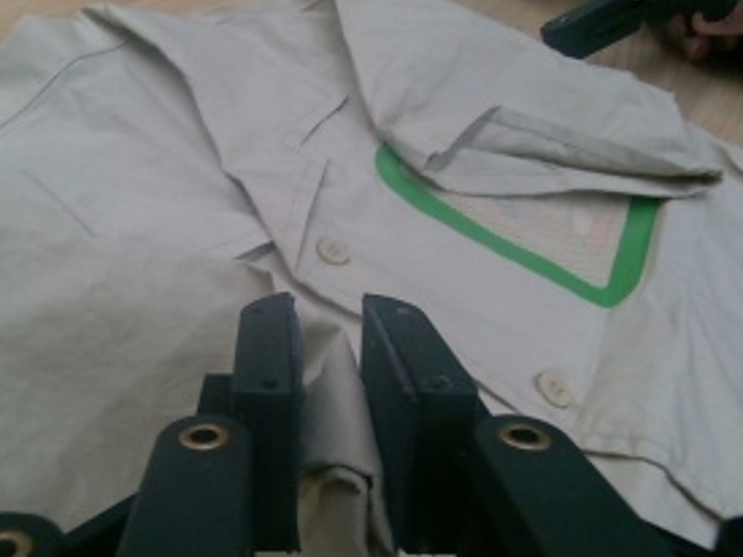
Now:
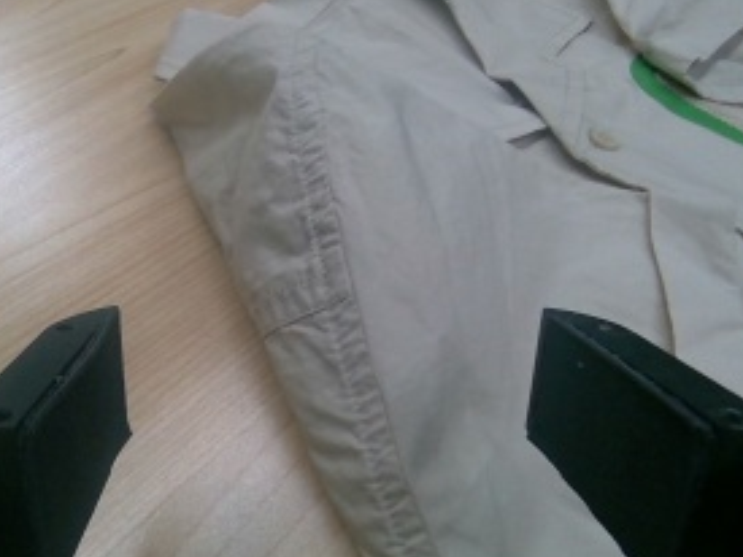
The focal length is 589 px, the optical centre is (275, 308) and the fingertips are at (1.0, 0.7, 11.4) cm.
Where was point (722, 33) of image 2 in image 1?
[463, 121]
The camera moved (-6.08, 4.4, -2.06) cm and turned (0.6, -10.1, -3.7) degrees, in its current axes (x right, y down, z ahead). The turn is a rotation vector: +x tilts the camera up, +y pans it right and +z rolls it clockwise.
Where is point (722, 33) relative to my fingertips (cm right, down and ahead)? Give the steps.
Match in image 1: (463, 121)
Lens distortion: small
With the camera's turn undone = (463, 121) rotated by (-0.6, 10.1, 3.7) degrees = (597, 130)
Shift in x = 597 - 722 = -125 px
Pixels from centre = 597 - 275 = 322 px
Depth = (focal length * move right - pixels from centre * move ahead) / shift = (589 * (-6.08) - 322 * (-2.06)) / (-125) = (-3581.12 - (-663.32)) / (-125) = -2917.8 / (-125) = 23.3 cm
Right of the camera ≈ 17.9 cm
Down from the camera ≈ -11.1 cm
From the fingertips = (right, down, depth) - fingertips = (17.9, -11.1, 23.3) - (1.0, 0.7, 11.4) = (16.9, -11.8, 11.9) cm
Between the fingers? no
